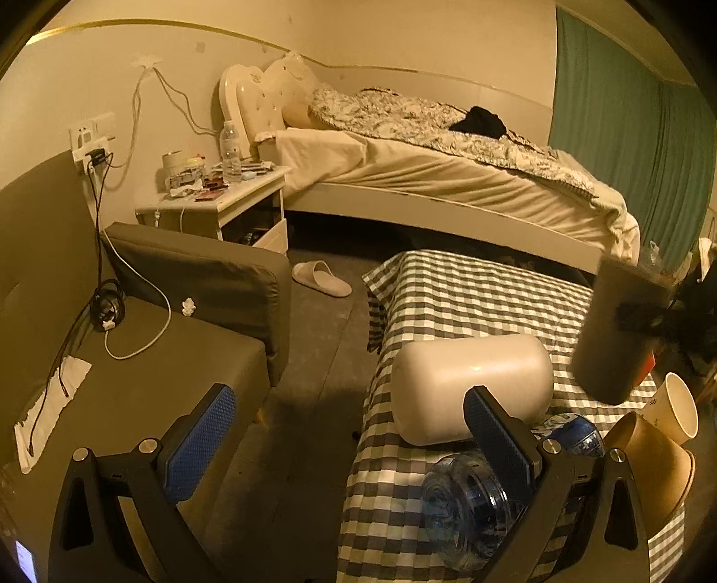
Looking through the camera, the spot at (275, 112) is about 118 centimetres away.
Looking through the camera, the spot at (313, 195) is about 113 centimetres away.
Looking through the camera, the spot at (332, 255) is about 136 centimetres away.
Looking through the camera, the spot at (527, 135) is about 193 centimetres away.
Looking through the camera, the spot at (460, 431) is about 14 centimetres away.
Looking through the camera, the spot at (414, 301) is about 29 centimetres away.
